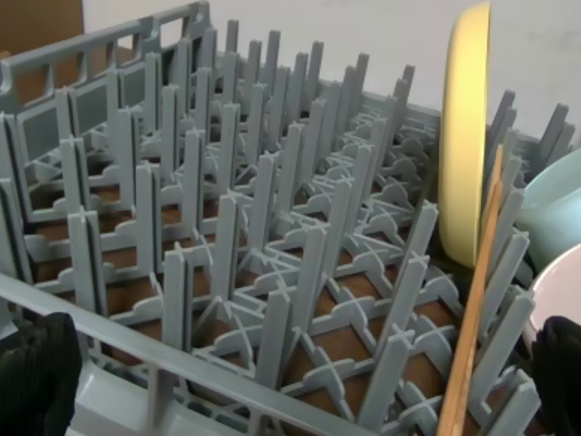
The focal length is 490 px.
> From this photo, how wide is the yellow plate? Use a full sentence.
In reality, the yellow plate is 23 mm wide.
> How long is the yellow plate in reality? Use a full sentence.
Measured end to end, the yellow plate is approximately 152 mm.
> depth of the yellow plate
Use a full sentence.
The depth at the yellow plate is 258 mm.
